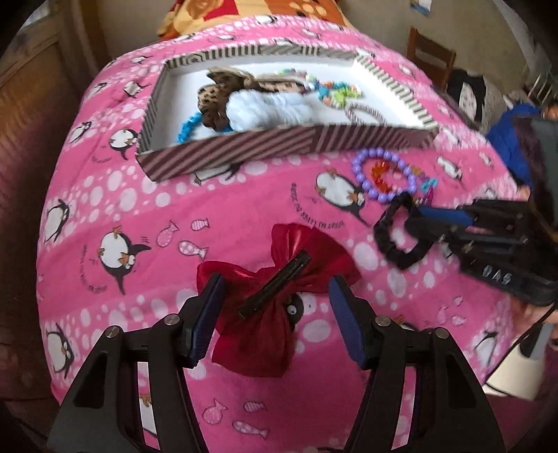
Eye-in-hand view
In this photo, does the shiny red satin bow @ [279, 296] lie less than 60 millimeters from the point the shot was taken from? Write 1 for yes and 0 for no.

0

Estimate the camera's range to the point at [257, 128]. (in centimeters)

14.9

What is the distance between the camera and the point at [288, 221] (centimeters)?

15.8

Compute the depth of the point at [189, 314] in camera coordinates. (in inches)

3.2

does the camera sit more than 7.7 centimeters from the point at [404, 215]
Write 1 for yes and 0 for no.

1

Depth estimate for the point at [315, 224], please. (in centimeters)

15.8

